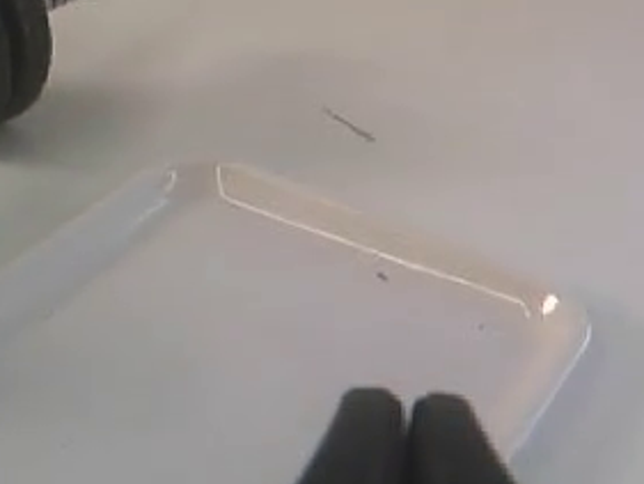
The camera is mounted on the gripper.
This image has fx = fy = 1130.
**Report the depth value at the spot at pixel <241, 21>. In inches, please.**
~24.0in.

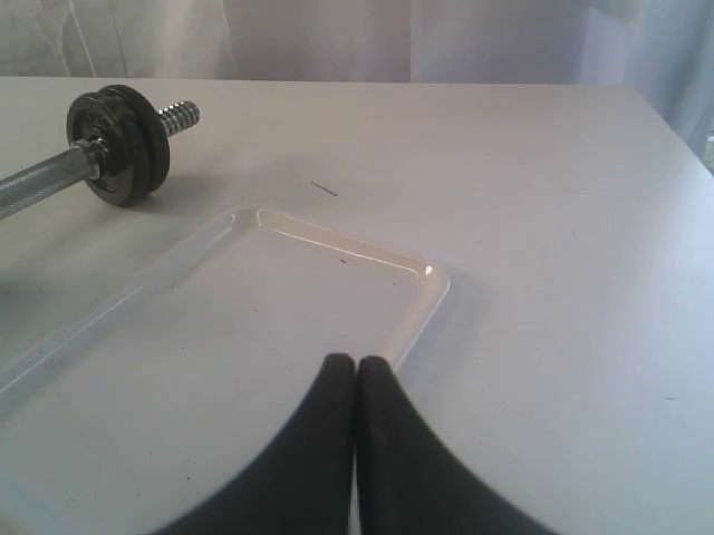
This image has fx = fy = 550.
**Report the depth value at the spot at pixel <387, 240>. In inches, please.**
~17.1in.

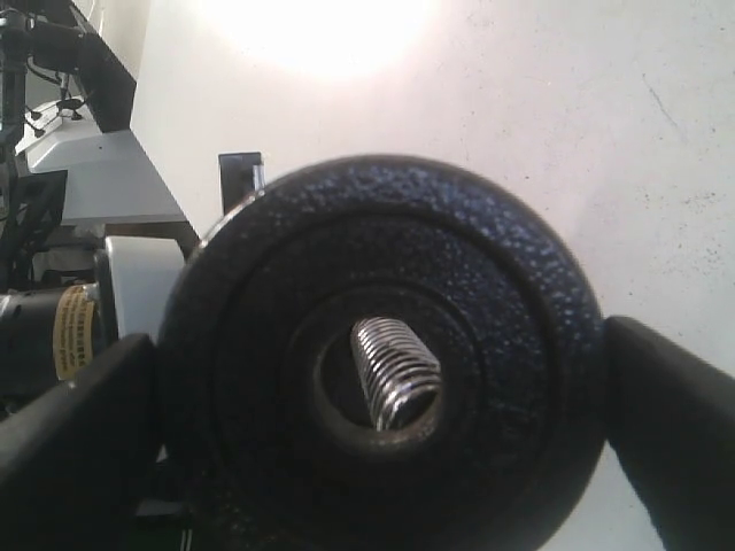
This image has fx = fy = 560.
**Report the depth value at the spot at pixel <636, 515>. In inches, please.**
~11.1in.

